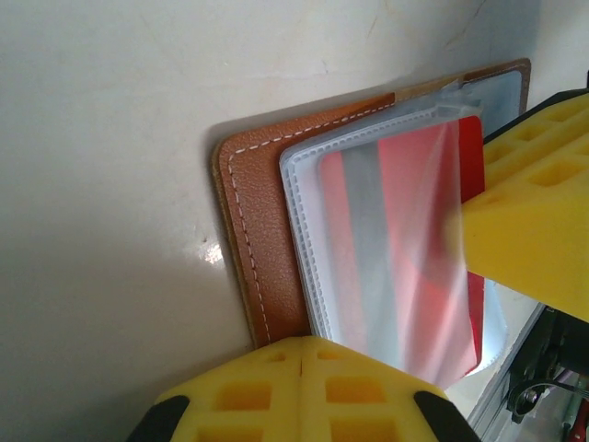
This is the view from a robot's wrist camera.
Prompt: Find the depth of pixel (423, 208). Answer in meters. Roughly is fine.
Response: 0.10 m

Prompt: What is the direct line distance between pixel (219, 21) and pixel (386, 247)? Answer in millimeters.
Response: 64 mm

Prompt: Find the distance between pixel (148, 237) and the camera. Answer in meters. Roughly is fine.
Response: 0.06 m

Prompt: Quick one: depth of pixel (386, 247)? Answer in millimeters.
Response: 94 mm

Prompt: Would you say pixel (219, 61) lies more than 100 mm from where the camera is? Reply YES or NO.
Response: NO

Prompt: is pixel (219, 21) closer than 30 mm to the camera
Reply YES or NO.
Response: NO

